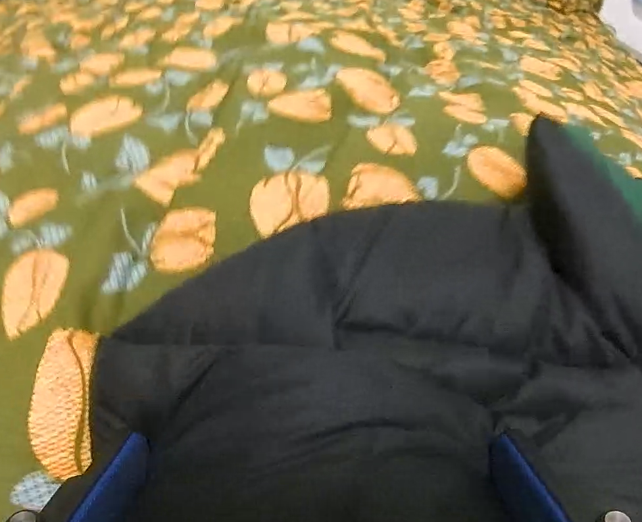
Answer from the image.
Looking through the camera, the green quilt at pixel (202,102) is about 21.7 cm away.
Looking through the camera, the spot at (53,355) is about 10.7 cm away.
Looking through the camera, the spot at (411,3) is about 53.7 cm away.
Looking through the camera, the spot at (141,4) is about 40.7 cm away.
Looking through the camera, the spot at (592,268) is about 12.1 cm away.
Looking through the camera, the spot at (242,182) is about 17.1 cm away.
